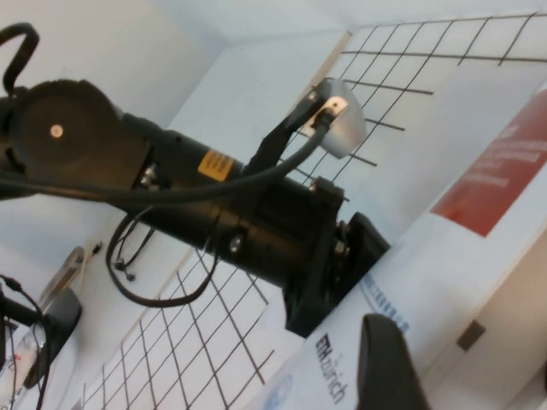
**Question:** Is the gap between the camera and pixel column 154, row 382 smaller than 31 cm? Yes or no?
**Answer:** No.

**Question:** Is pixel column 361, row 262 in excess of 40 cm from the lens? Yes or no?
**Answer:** No.

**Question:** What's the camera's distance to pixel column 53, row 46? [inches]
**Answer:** 50.5 in.

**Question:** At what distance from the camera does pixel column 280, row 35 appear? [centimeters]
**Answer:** 99.5 cm.

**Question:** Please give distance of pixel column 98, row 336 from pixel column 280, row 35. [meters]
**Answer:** 0.641 m.

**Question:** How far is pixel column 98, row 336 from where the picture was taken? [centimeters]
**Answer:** 88.7 cm.

